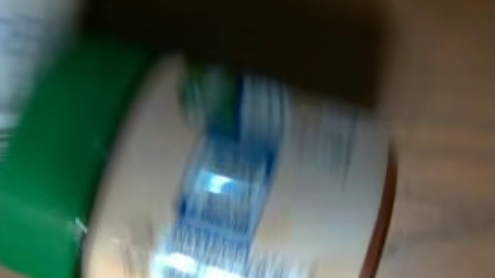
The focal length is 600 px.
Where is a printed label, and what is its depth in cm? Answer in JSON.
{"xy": [240, 197], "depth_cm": 11.9}
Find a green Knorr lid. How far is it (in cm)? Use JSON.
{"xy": [83, 92], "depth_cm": 12.9}
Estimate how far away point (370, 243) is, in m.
0.120
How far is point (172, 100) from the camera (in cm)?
12.7
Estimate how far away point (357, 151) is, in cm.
12.4
